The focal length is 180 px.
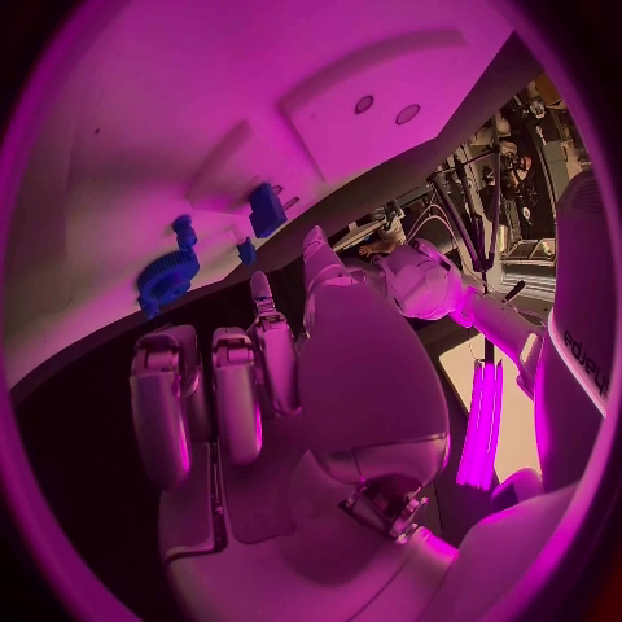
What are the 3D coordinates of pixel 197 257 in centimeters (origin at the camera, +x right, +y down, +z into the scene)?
(-11.5, -4.5, 15.9)

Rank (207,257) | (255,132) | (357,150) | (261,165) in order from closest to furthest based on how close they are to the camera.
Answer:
(255,132)
(261,165)
(357,150)
(207,257)

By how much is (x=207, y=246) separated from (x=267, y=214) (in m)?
0.092

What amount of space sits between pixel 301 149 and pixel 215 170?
59 millimetres

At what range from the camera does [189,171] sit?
0.065 meters

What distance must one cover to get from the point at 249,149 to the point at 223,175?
0.018 m

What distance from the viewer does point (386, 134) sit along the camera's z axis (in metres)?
0.109

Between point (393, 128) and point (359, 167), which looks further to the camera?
point (359, 167)

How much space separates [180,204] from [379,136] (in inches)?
6.02

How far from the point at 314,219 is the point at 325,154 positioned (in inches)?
7.43

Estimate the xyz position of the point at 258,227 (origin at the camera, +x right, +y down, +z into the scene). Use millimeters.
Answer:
(-31, -43, 106)

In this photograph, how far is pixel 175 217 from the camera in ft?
0.283

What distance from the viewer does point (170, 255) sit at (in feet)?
0.379

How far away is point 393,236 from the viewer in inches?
56.39

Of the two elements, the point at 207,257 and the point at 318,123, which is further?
the point at 207,257

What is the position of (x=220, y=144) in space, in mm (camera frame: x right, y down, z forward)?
(-41, -63, 63)

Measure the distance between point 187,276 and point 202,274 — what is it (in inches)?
3.24

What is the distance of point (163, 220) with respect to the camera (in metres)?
0.081

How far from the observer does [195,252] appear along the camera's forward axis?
0.474ft

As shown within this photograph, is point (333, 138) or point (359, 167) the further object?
point (359, 167)

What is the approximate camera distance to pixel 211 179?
0.244 ft

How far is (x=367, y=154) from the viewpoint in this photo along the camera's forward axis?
0.137m

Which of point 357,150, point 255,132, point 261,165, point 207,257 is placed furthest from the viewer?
point 207,257
